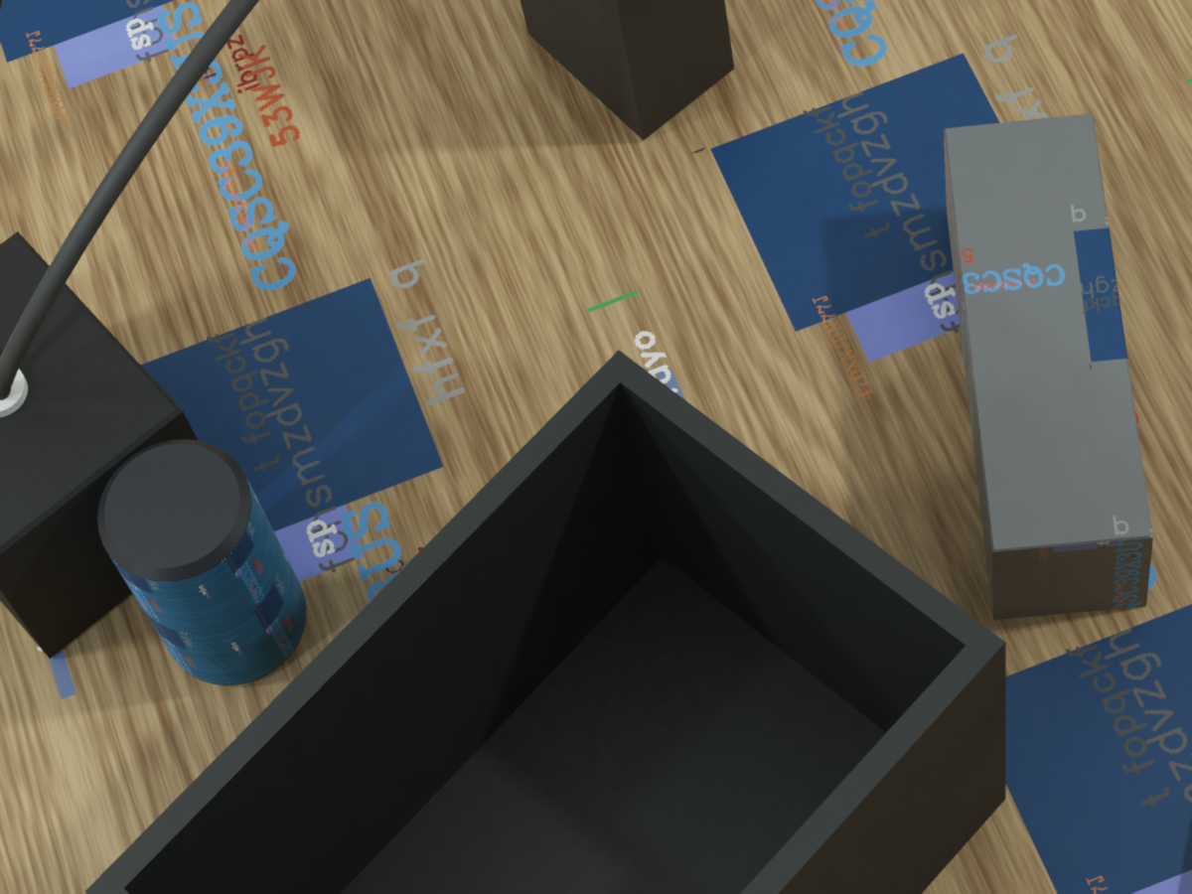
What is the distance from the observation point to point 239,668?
4.418 ft

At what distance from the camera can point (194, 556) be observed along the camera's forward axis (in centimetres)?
126.1

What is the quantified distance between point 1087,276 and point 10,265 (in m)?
0.48

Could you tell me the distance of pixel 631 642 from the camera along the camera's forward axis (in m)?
1.35

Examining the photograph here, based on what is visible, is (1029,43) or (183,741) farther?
(1029,43)

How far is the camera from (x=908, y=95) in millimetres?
1465

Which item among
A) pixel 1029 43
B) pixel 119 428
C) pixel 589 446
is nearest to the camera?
pixel 589 446

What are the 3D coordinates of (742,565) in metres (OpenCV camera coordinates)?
(0.062, 0.050, 1.286)

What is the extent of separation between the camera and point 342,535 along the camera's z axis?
1.39m

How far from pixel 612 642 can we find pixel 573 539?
0.291 feet

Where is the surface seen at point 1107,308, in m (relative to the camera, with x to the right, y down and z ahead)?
(0.222, -0.060, 1.318)

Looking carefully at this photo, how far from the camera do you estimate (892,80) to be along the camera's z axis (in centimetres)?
147.0

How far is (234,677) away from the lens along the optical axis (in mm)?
1355

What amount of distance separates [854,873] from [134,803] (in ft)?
1.14

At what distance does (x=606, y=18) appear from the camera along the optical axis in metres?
1.39

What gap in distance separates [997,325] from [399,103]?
345 millimetres

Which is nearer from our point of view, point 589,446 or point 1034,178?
point 589,446
